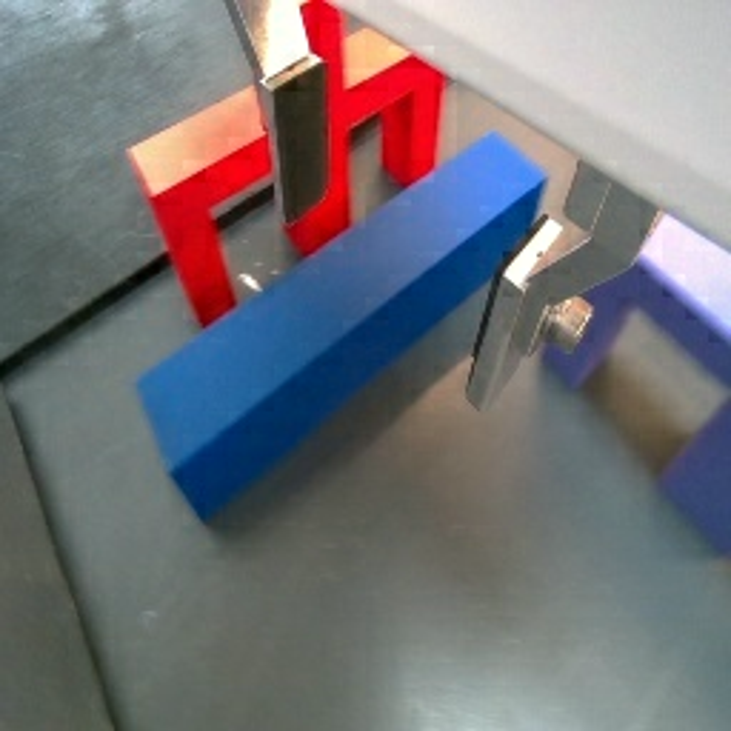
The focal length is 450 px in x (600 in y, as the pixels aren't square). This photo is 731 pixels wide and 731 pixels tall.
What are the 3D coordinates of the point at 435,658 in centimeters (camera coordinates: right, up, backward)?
(2.9, -7.9, -16.2)

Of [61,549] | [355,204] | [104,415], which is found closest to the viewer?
[61,549]

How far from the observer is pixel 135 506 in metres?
0.191

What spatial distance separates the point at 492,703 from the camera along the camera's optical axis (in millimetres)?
155

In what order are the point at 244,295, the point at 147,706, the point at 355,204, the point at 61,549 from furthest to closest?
the point at 355,204 > the point at 244,295 > the point at 61,549 > the point at 147,706

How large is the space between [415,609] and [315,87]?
14.8cm

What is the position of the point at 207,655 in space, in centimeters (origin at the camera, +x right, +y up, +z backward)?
(-5.6, -8.0, -16.4)

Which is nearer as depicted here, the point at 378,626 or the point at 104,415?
the point at 378,626

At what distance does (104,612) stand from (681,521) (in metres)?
0.232

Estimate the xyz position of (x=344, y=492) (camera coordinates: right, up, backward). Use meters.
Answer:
(-0.005, -0.040, -0.191)

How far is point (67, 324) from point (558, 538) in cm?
25.2

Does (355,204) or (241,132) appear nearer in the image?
(241,132)

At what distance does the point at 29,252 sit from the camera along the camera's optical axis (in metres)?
0.220

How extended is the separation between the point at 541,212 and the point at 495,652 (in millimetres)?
188

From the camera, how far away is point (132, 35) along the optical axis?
234mm

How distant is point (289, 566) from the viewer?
0.178m

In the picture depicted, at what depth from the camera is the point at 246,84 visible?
0.263 metres

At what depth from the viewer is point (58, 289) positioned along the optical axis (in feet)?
0.743

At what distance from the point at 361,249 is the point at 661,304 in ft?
0.382

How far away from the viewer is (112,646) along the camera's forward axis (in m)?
0.167

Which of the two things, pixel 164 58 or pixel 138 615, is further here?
pixel 164 58

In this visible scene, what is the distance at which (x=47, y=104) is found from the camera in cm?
22.0

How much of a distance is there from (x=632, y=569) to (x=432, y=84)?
7.69 inches
